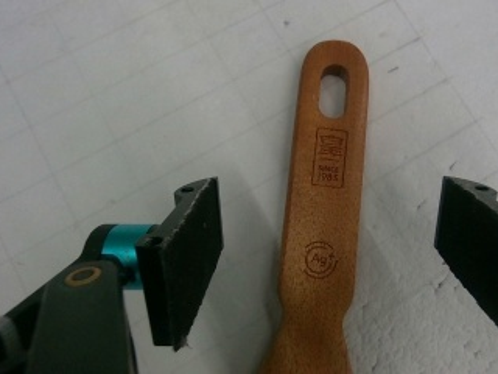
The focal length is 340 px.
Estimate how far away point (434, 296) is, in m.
0.115
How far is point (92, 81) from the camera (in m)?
0.122
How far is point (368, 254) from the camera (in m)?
0.117
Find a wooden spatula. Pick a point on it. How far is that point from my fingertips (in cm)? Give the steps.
Where the fingertips would meet: at (320, 206), depth ~ 11.2 cm
Wooden spatula: at (319, 229), depth ~ 10.9 cm
Ahead = object depth - fingertip depth = 10.9 - 11.2 = -0.3 cm
Right of the fingertips ~ 0.0 cm
Down from the fingertips ~ 0.7 cm
Total distance = sqrt(ahead**2 + right**2 + down**2) = sqrt((-0.3)**2 + 0.0**2 + 0.7**2) = 0.8 cm
